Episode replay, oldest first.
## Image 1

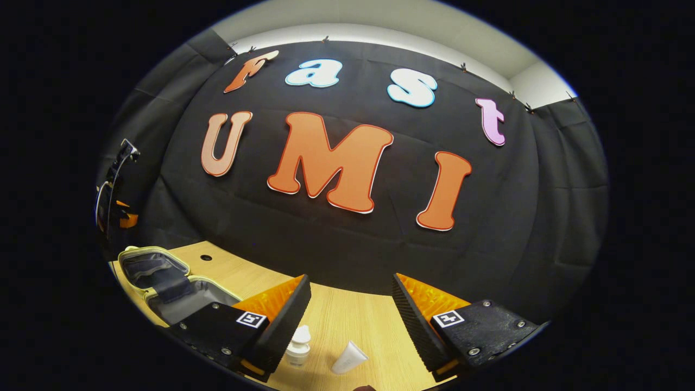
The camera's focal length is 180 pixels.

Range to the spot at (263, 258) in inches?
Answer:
22.9
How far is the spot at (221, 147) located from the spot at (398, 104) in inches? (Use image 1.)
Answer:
27.4
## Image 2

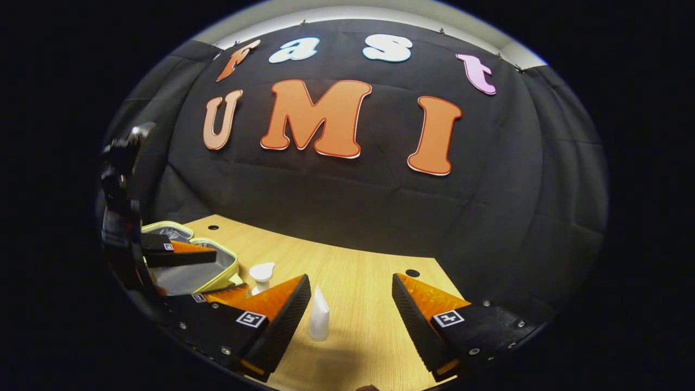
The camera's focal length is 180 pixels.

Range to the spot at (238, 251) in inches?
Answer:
18.9
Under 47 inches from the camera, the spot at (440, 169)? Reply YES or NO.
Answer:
YES
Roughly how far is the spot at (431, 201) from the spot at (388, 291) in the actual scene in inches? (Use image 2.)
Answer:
14.0
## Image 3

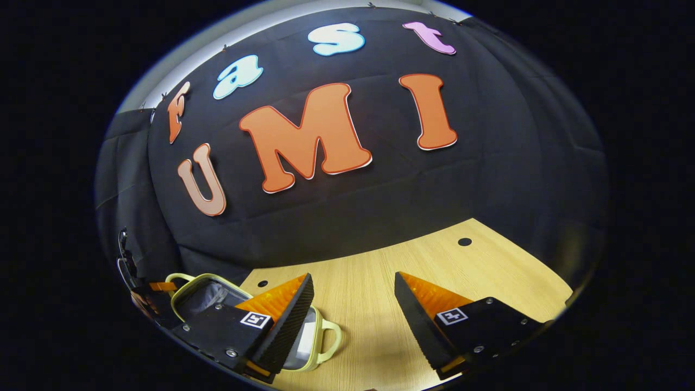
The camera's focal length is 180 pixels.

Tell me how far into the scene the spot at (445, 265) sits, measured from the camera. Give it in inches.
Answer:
18.1
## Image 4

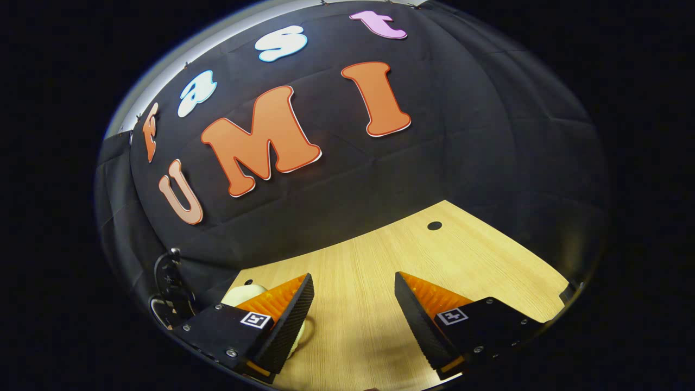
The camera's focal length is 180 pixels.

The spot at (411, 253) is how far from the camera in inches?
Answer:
19.5
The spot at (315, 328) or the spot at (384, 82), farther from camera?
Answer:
spot at (384, 82)
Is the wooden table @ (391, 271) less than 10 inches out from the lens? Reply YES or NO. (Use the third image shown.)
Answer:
NO
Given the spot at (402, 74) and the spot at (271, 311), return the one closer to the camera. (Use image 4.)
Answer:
spot at (271, 311)
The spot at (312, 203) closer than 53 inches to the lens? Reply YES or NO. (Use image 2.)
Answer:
YES
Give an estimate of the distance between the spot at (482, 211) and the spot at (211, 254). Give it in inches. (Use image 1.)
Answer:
44.0
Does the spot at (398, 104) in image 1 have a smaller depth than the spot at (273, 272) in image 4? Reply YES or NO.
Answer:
YES
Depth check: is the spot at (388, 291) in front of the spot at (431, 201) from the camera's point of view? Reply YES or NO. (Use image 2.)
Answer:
YES
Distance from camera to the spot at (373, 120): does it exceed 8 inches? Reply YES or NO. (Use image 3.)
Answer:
YES
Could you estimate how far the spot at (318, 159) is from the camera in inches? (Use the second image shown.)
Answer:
21.1
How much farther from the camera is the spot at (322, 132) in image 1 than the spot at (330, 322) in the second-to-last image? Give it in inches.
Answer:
6.4
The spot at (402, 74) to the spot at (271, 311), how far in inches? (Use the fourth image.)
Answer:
26.6
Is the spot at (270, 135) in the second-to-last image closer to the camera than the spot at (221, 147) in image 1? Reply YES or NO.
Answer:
YES
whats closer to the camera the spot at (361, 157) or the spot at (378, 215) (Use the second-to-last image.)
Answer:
spot at (361, 157)
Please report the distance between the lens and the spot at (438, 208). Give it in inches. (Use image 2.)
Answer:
21.5
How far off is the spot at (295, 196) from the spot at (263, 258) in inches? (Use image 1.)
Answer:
12.8
